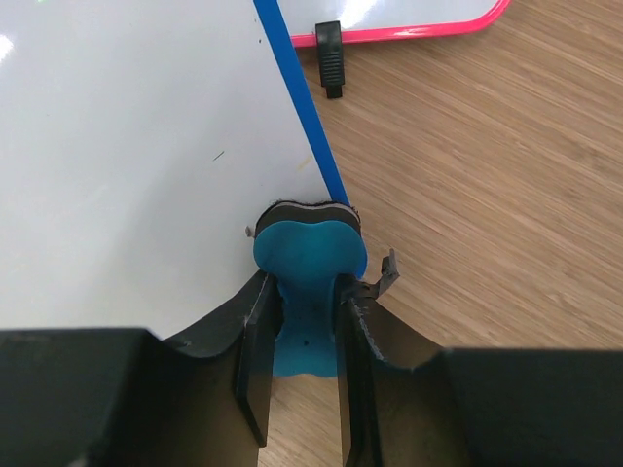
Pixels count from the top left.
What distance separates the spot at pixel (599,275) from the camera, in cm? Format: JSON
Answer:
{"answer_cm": 19.4}
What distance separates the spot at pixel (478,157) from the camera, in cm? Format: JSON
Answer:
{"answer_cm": 21.2}
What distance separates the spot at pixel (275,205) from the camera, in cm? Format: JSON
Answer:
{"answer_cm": 13.2}
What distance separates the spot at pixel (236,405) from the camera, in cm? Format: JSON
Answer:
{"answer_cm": 6.4}
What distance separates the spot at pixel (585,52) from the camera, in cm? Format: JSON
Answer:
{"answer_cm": 22.4}
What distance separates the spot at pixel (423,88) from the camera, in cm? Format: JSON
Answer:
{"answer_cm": 22.4}
